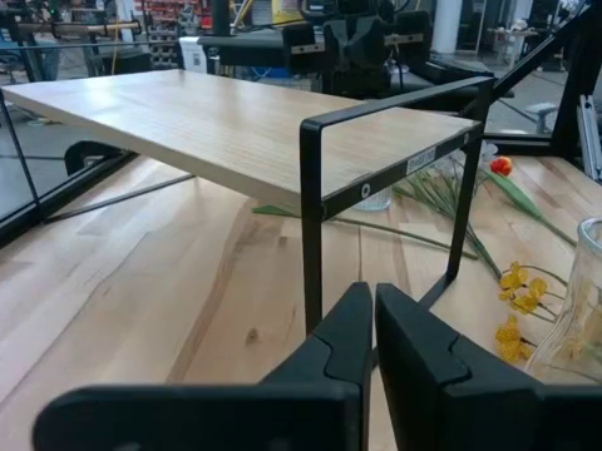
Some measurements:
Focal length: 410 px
Please tell me the depth of point (54,365) as seen from the camera. Use cm. Tell me briefly.
=> Roughly 29.9 centimeters.
Please compute the straight-line distance between point (354,155) and point (58,204). Use cm. Tell me briefly.
=> Roughly 42.7 centimeters in a straight line.
How far from the camera would you say point (58,204) is, in cm? Tell me briefly.
=> It's 51.3 centimeters away.
Any idea how far point (422,123) is from point (54,365), in cm? Tell me briefly.
=> Close to 31.2 centimeters.
